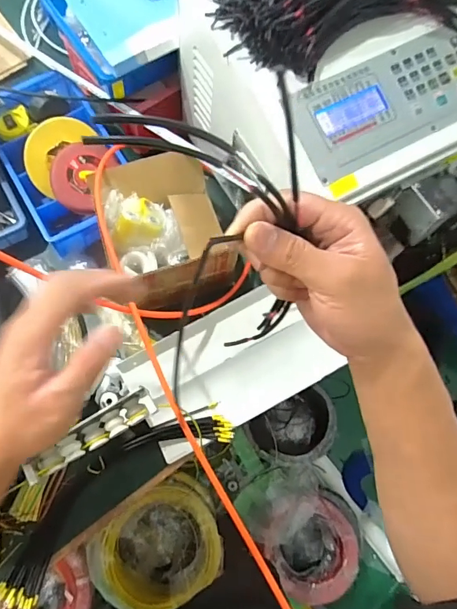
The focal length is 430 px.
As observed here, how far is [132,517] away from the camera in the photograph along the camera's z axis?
1.171m

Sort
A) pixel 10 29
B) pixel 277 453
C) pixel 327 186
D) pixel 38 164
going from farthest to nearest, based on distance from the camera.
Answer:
1. pixel 277 453
2. pixel 10 29
3. pixel 38 164
4. pixel 327 186

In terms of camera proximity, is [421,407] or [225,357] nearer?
[421,407]

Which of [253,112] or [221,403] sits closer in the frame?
[253,112]

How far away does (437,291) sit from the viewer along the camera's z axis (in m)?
1.419

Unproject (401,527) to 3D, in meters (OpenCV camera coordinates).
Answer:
(0.135, 0.176, 0.353)

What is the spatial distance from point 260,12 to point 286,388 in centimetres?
53.5

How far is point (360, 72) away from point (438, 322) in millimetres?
1043

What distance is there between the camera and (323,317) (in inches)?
11.04

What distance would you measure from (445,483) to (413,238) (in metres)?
0.437

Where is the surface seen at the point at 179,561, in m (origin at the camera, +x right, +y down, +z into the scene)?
(-0.139, 0.721, 1.196)

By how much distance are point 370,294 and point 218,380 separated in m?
0.478

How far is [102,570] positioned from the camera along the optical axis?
1149 mm

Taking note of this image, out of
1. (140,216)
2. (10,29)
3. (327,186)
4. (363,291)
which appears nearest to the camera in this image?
(363,291)

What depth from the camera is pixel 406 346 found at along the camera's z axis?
0.952ft

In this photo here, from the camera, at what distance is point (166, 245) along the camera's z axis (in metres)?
0.695

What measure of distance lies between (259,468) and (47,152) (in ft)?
3.555

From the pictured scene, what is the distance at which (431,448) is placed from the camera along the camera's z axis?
31.9 cm

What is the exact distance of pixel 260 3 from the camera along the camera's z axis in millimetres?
564

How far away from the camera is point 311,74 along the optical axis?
0.592 metres

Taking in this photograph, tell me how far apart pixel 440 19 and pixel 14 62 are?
83.4 centimetres

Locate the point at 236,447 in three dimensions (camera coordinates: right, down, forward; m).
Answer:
(0.020, 0.462, 1.397)

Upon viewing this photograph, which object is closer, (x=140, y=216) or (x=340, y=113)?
(x=340, y=113)
